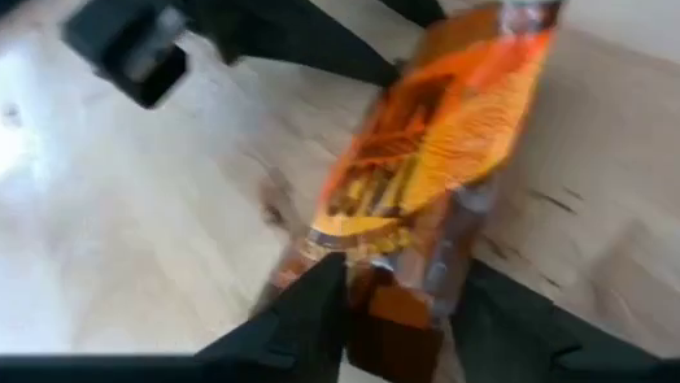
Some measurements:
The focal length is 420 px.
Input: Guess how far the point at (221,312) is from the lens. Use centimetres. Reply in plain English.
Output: The camera is separated from the point at (221,312) by 15.0 centimetres.
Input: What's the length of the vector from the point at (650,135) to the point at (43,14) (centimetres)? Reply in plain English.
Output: The point at (650,135) and the point at (43,14) are 48.6 centimetres apart.
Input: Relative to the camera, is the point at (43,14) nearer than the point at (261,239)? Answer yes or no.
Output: no
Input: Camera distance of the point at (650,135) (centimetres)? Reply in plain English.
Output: In this image, the depth of the point at (650,135) is roughly 12.4 centimetres.
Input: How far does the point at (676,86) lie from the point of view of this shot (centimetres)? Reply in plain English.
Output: Along the camera's viewing axis, the point at (676,86) is 12.9 centimetres out.
